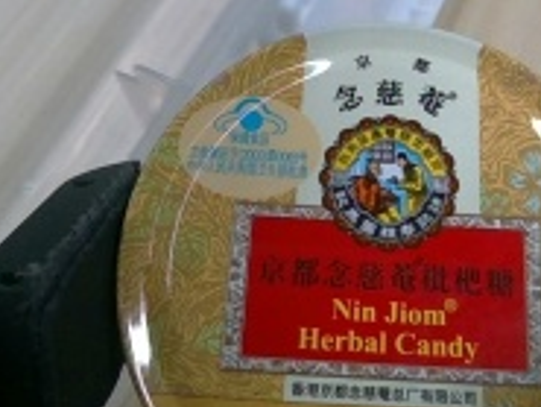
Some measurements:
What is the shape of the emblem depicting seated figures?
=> Round with a scalloped edge
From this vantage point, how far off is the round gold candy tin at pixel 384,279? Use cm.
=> about 7.7 centimeters
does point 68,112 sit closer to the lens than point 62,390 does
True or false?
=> false
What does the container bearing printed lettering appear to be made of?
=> Shiny metal
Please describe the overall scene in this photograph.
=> A round, gold-patterned tin of Nin Jiom Herbal Candy, with a red label and Chinese lettering, occupies most of the view. A dark, blocky object, which may be part of the gripper, is at the left edge beside the tin. The background is a blurred, pale surface with light streaks.
